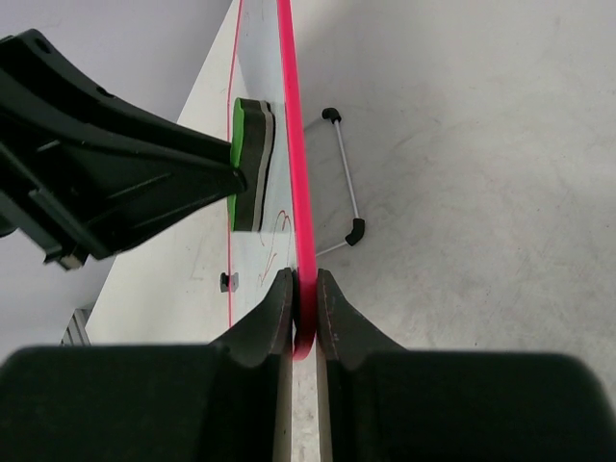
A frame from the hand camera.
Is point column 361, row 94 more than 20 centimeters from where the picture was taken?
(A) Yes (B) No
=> A
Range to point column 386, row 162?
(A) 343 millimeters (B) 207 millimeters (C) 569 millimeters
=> A
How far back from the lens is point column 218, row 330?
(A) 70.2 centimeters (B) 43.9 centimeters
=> B
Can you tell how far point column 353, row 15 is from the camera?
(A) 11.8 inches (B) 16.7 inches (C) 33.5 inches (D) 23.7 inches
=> B
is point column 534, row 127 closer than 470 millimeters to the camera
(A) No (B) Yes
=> B
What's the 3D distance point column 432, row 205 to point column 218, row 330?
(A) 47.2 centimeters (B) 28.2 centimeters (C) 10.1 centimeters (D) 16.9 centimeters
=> B
